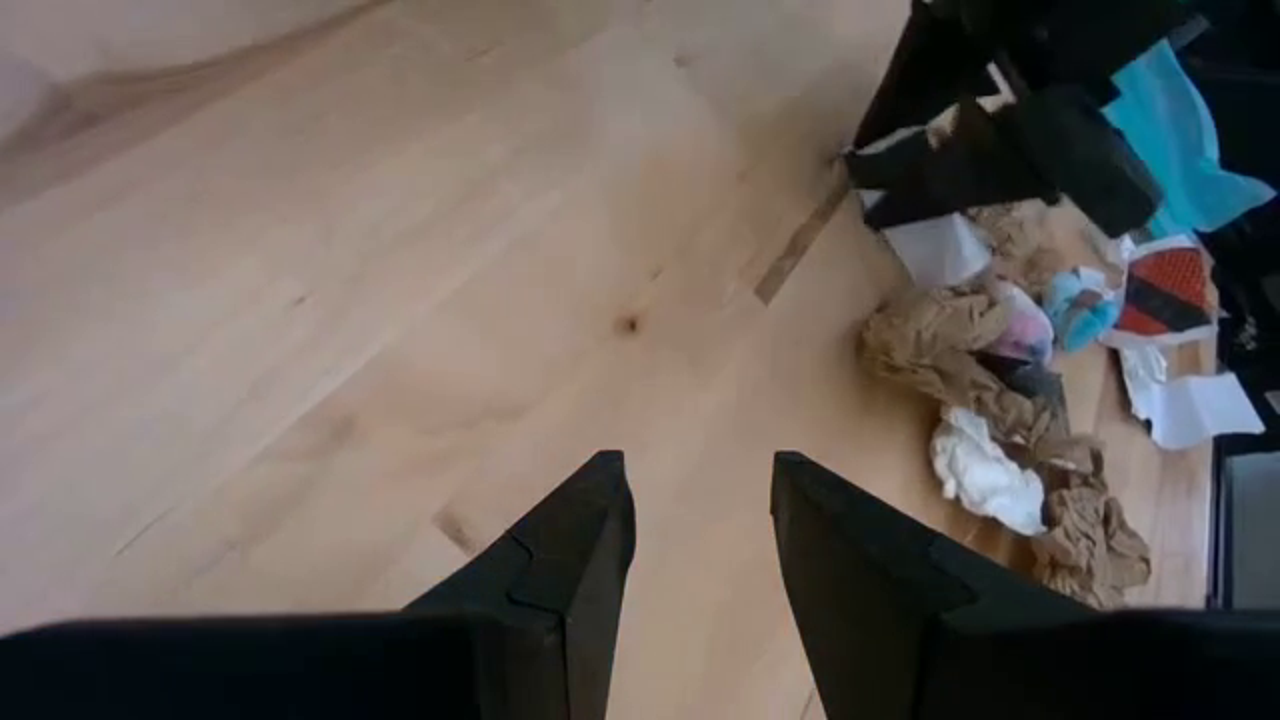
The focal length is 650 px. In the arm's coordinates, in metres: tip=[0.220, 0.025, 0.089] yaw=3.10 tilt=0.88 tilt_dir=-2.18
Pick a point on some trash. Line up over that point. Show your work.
Trash: pixel (997, 489)
Where the gripper would land: (490, 534)
Offset right in the picture ≈ 0.231 m
Offset up in the picture ≈ 0.032 m
Picture right, in the arm's axes = (cos(yaw), sin(yaw)) = (cos(3.10), sin(3.10)) = (-0.999, 0.042)
Picture up, in the arm's axes = (-sin(yaw), cos(yaw)) = (-0.042, -0.999)
Move = offset right × picture right + offset up × picture up = 0.231 × (-0.999, 0.042) + 0.032 × (-0.042, -0.999) = (-0.232, -0.022) m
Goal = tip + move = (0.220, 0.025) + (-0.232, -0.022) = (-0.012, 0.003) m
Distance to move = √((-0.232)² + (-0.022)²) = 0.233 m
Lined up already (within 0.02 m)? 0.233 ≥ 0.02, so no
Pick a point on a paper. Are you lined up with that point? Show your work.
Paper: pixel (935, 243)
Where the gripper would land: (490, 534)
Offset right in the picture ≈ 0.202 m
Offset up in the picture ≈ 0.149 m
Picture right, in the arm's axes = (cos(yaw), sin(yaw)) = (cos(3.10), sin(3.10)) = (-0.999, 0.042)
Picture up, in the arm's axes = (-sin(yaw), cos(yaw)) = (-0.042, -0.999)
Move = offset right × picture right + offset up × picture up = 0.202 × (-0.999, 0.042) + 0.149 × (-0.042, -0.999) = (-0.208, -0.140) m
Goal = tip + move = (0.220, 0.025) + (-0.208, -0.140) = (0.012, -0.115) m
Distance to move = √((-0.208)² + (-0.140)²) = 0.251 m
Lined up (within 0.02 m)? 0.251 ≥ 0.02, so no
